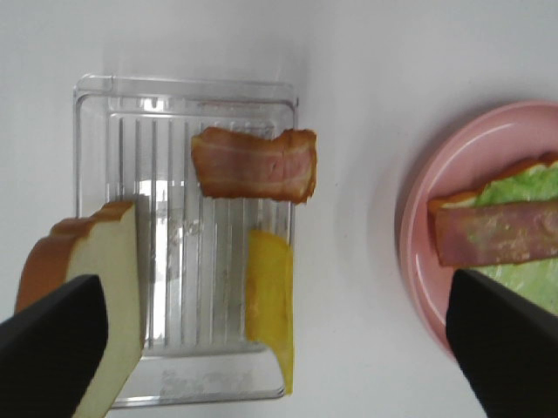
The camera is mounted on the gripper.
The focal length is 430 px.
gap fingertips the plate at (514,132): 29.2 centimetres.
the tray at (136,124) along-axis offset from the gripper tips: 19.9 centimetres.
the tray at (136,124) side relative to gripper (left/right): Left.
up-down alignment to the tray at (136,124), tool frame: Up 0.8 centimetres.
